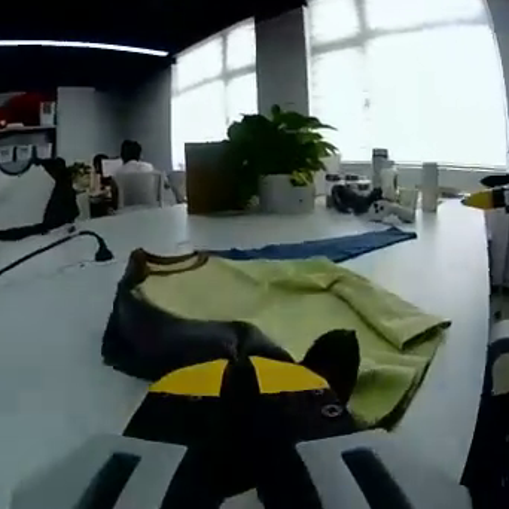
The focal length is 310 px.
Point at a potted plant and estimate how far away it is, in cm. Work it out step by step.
Position in the image: (277, 152)
Opposite edges: (228, 159), (323, 159)
Size in the image = 323 − 228 = 95 px
Physical size ≈ 33.5 cm
Distance from the camera = focal length × physical size / size in the image = 310 × 33.5 / 95 = 109.3 cm
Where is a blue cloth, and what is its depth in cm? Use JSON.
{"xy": [340, 249], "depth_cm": 55.3}
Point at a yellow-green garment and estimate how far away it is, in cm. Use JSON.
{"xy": [296, 301], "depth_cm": 35.1}
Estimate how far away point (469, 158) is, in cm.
182.8
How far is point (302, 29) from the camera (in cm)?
259.5
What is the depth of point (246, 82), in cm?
329.8
